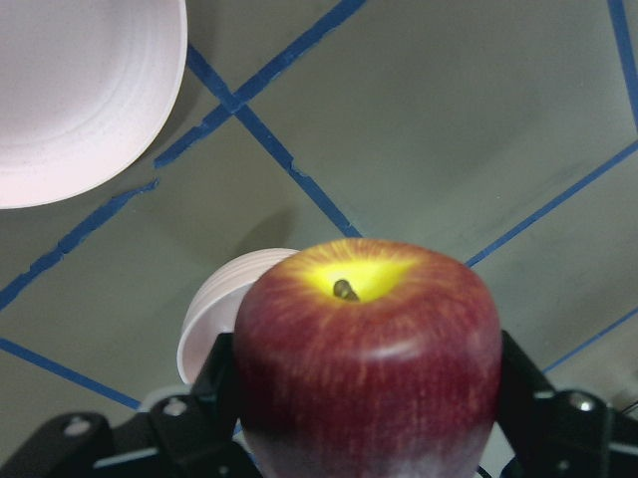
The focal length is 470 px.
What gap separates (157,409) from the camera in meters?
0.101

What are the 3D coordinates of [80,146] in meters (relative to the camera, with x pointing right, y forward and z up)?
(-0.135, 0.255, 0.049)

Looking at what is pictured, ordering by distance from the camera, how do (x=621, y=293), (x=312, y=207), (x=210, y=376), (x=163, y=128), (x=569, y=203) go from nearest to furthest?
(x=210, y=376) → (x=163, y=128) → (x=312, y=207) → (x=569, y=203) → (x=621, y=293)

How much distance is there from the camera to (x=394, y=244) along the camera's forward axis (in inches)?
5.82

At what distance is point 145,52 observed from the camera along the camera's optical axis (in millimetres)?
237

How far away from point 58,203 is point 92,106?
0.069m

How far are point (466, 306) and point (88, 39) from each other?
0.751ft

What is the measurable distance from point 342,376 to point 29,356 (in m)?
0.326

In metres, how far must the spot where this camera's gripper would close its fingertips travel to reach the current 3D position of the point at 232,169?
0.178

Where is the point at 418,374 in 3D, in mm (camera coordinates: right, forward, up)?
(20, 103, -30)

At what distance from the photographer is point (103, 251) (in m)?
0.308

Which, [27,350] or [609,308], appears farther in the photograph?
[609,308]

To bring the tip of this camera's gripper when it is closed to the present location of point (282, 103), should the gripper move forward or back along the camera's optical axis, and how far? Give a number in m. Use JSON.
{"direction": "forward", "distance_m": 0.126}

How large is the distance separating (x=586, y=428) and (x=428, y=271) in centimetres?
5.1

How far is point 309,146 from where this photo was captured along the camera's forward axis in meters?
0.305

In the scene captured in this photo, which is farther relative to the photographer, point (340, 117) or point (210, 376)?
point (340, 117)

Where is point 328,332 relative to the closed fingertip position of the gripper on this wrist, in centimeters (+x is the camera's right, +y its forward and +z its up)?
(-1.1, -5.1, 1.7)

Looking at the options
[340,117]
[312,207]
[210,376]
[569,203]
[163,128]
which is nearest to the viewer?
[210,376]

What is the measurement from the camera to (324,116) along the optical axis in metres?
0.296

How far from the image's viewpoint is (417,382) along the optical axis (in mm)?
102

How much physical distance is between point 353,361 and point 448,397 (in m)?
0.023

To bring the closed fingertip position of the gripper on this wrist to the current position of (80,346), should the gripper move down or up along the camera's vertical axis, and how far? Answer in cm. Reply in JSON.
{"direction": "down", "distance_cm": 4.2}

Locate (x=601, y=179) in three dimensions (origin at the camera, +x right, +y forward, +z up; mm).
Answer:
(232, 393, 49)

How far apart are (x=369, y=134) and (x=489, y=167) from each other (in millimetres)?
106

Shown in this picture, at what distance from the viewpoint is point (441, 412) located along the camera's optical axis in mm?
104

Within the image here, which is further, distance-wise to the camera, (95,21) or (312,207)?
(312,207)

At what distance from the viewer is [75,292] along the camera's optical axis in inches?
12.56
